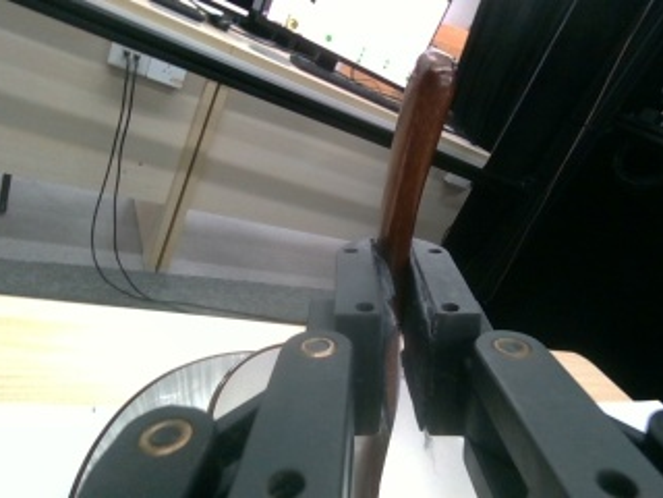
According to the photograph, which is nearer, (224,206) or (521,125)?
(521,125)

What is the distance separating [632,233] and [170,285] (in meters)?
1.379

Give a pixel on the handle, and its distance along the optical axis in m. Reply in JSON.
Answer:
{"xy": [413, 156], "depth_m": 0.085}

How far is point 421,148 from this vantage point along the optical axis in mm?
84

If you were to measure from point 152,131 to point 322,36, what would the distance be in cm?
73.0

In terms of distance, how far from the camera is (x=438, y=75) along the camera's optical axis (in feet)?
0.259

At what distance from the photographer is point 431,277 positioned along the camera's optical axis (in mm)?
89

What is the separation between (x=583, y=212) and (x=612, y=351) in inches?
16.86

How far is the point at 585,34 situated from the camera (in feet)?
3.795

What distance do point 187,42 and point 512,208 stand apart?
102.6 cm

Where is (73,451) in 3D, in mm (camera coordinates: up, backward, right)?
(-86, -194, -110)

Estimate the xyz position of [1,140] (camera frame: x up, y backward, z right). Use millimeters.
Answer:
(253, -1064, -768)

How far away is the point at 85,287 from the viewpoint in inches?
48.69

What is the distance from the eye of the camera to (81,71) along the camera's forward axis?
1.052 m

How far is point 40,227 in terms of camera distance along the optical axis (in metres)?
1.337

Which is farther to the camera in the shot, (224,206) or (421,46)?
(421,46)

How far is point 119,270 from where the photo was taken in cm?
135.7

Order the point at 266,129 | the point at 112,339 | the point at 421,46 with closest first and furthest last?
the point at 112,339 → the point at 266,129 → the point at 421,46
